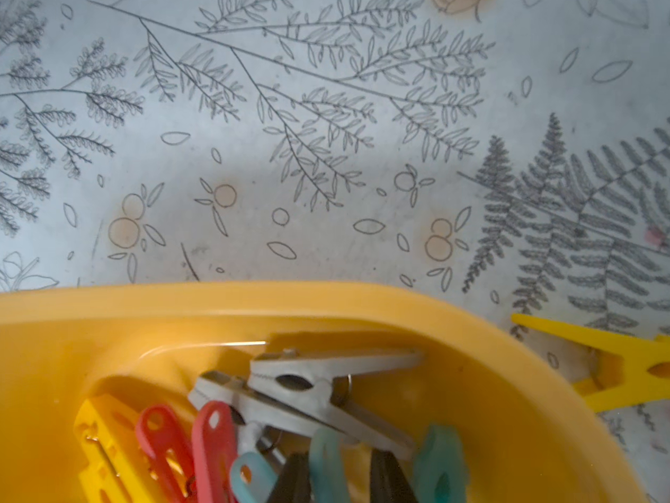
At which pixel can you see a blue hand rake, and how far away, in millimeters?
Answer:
Not visible.
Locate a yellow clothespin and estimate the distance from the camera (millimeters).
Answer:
<633, 368>, 101 millimeters
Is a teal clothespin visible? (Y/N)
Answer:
Y.
